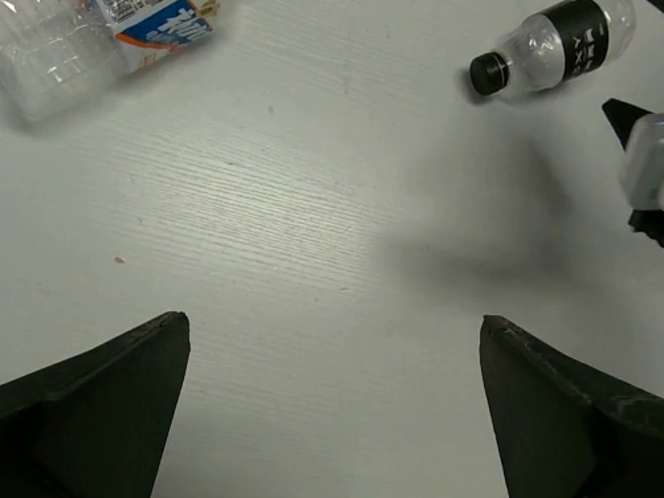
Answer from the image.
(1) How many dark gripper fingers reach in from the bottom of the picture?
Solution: Two
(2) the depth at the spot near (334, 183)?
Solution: 40.0 cm
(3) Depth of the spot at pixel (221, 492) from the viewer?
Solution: 35.2 cm
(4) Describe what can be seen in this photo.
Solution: A pale, faintly grained surface is seen from above, with two dark gripper fingers reaching in at the bottom corners. A clear plastic item with a blue, white and orange label is partly in view at the top left, and a small clear bottle with a black label and cap lies at the top right. Another black and whitish object is cut off at the right edge, and the middle of the surface is empty apart from small marks and soft shadows.
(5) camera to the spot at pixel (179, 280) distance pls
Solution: 36.2 cm
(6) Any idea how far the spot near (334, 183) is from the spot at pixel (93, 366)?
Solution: 31.1 cm
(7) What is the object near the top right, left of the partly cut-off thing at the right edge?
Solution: A clear plastic bottle with a black label and cap
